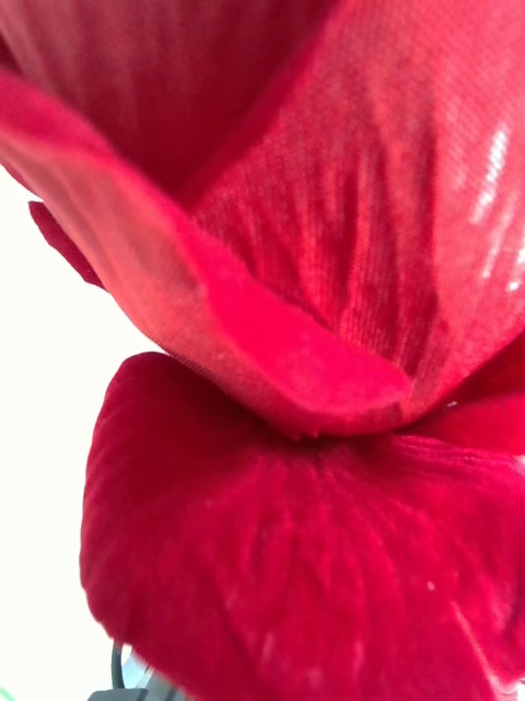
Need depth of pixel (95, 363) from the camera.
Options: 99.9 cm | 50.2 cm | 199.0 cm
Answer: 50.2 cm
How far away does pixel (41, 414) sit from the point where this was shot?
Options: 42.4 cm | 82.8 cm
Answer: 42.4 cm
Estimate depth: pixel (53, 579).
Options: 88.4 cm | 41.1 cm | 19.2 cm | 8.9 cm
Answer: 41.1 cm
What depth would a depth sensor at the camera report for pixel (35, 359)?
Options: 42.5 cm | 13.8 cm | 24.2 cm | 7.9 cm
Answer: 42.5 cm
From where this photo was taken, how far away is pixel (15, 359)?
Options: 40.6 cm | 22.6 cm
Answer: 40.6 cm
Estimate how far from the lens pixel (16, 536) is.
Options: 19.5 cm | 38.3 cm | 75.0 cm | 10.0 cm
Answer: 38.3 cm
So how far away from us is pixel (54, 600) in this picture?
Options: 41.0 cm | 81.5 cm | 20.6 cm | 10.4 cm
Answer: 41.0 cm
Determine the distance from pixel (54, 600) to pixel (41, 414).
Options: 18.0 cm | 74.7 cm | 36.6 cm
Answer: 18.0 cm
